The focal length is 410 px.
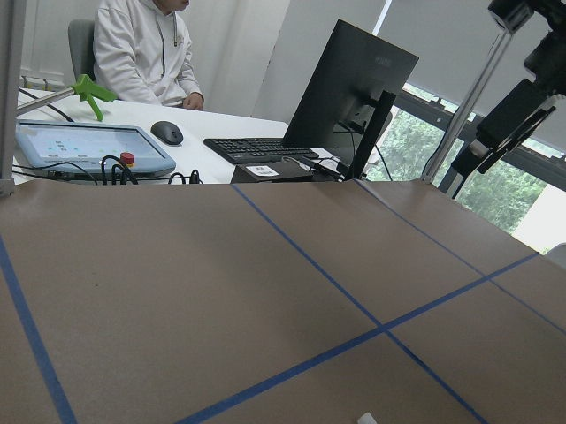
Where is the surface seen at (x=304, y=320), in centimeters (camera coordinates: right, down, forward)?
(2.8, 13.7, 52.6)

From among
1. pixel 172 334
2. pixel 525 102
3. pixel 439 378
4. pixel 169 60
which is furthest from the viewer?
pixel 169 60

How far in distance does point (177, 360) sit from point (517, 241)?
105.4 centimetres

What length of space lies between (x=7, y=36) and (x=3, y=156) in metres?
0.14

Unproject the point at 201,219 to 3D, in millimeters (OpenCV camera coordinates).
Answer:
(-129, 9, 647)

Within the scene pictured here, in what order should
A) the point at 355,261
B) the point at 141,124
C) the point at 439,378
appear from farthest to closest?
the point at 141,124, the point at 355,261, the point at 439,378

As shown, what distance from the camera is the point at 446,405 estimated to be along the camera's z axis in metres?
0.48

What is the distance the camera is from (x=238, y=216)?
695 millimetres

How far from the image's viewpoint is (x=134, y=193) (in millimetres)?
640

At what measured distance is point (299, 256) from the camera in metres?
0.66

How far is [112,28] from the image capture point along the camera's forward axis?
1.54 meters

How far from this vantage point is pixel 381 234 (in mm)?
849

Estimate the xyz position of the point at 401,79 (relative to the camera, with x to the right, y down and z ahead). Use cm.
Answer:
(36.2, -41.1, 125.8)

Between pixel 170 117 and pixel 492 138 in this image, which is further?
pixel 170 117

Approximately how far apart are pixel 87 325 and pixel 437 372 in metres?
0.42

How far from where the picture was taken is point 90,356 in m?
0.37

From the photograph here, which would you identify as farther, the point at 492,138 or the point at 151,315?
the point at 151,315

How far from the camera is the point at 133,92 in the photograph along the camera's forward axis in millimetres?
1582

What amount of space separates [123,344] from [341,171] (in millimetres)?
1134

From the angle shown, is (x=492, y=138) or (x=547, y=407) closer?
(x=492, y=138)

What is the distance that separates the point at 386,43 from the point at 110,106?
80.4 centimetres

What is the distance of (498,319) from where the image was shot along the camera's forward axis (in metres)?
0.71

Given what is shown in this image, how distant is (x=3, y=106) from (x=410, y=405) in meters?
0.58
